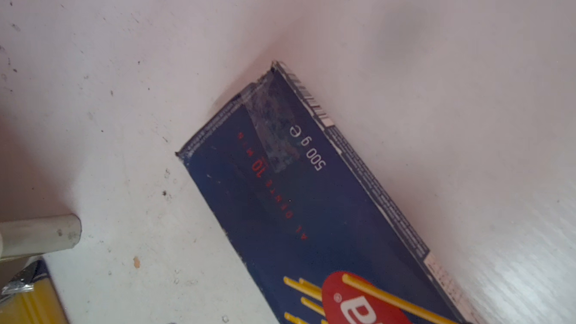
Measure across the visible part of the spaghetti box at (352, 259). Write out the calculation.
Physical size ≈ 7.3 cm
Endpoints: (275, 315), (407, 221)
Apparent size = √((407 - 275)² + (315 - 221)²) = 162 px
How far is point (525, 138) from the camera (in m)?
0.14
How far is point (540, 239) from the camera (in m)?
0.13
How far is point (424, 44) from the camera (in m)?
0.15
